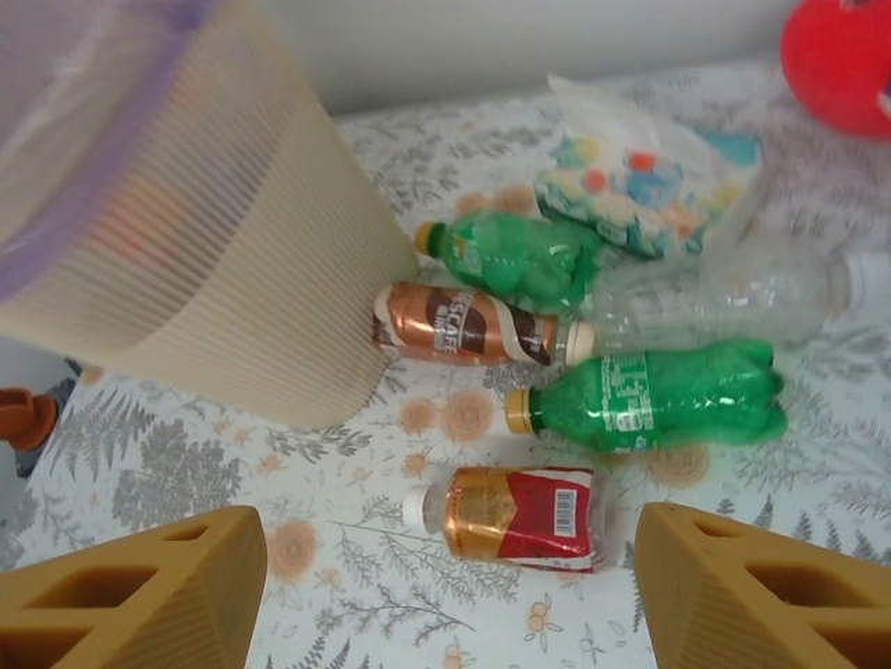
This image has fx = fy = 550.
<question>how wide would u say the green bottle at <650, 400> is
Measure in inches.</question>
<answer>2.2 inches</answer>
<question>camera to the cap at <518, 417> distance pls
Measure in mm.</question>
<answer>352 millimeters</answer>
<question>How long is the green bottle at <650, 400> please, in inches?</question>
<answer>6.1 inches</answer>
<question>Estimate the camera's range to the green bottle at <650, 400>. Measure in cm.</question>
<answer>30.9 centimeters</answer>
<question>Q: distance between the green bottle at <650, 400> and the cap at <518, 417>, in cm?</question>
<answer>8.3 centimeters</answer>
